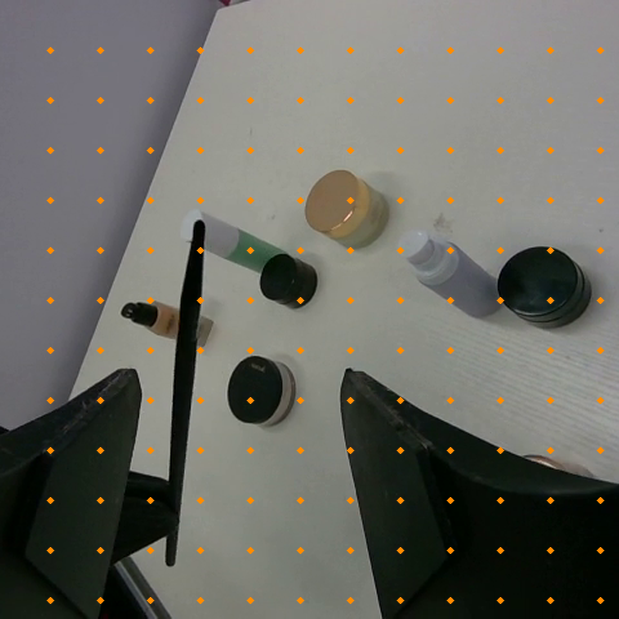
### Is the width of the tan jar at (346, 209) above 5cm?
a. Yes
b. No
a. Yes

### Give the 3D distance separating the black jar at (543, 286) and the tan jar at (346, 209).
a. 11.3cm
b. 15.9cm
b. 15.9cm

